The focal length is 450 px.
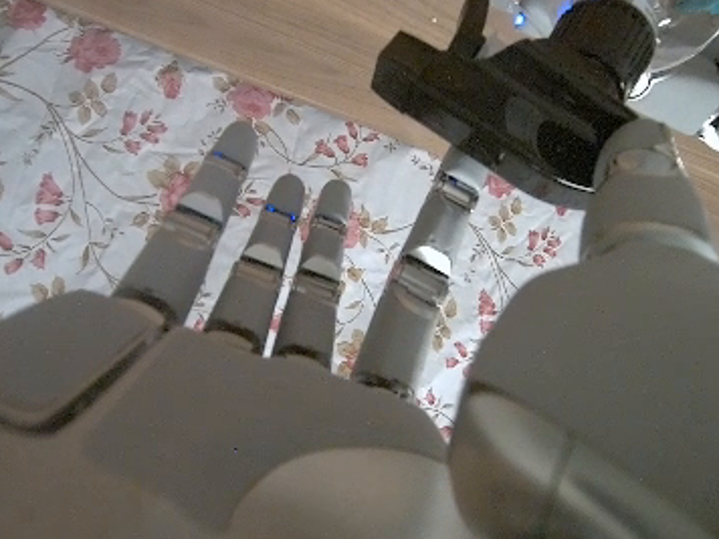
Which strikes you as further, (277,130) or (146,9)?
(277,130)

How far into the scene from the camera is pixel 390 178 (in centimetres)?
62.6

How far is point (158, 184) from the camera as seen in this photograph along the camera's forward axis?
555mm

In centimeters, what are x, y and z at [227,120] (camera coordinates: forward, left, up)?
(58.8, 17.8, 18.5)

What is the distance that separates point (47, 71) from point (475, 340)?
63.1cm

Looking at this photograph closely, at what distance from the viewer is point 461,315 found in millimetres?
627

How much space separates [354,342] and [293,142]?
261 millimetres

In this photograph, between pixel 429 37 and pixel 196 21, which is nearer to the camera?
pixel 429 37

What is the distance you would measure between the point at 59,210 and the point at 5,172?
0.223 feet

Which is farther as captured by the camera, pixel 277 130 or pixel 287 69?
pixel 277 130

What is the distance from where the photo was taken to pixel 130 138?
550 millimetres

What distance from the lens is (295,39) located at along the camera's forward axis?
0.49m

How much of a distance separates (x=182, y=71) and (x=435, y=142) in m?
0.35

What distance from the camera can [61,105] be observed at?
1.730 feet

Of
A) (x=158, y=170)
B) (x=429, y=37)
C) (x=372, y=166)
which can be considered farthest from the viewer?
(x=372, y=166)

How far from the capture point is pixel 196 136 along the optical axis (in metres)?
0.57

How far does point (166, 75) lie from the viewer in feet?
1.87

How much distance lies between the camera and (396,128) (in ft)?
1.98

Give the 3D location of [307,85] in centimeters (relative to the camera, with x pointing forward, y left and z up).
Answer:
(55.8, 6.6, 21.5)

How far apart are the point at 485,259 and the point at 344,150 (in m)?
0.25

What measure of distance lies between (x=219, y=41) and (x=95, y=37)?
0.562ft

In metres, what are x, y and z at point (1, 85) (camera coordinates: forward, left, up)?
(0.507, 0.423, 0.200)

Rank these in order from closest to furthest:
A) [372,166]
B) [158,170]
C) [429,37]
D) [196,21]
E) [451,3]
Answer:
1. [451,3]
2. [429,37]
3. [196,21]
4. [158,170]
5. [372,166]
